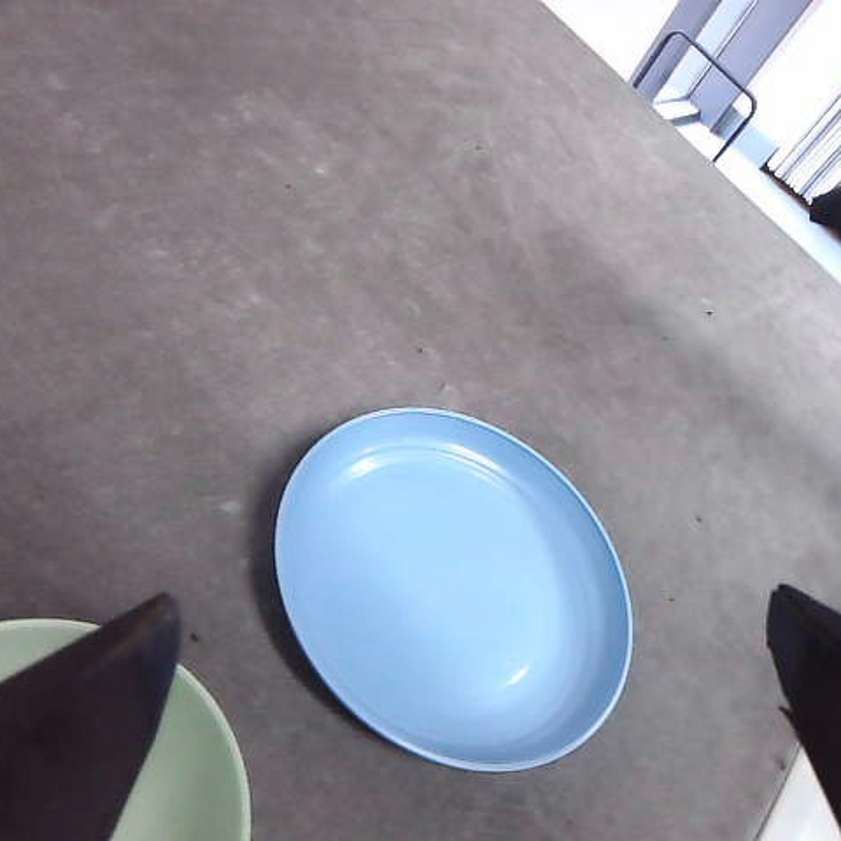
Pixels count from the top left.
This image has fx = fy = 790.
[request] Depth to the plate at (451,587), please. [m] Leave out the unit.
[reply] 0.421
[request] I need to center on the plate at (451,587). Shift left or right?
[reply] left
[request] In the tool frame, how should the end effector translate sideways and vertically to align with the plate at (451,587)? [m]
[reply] left by 0.015 / down by 0.159
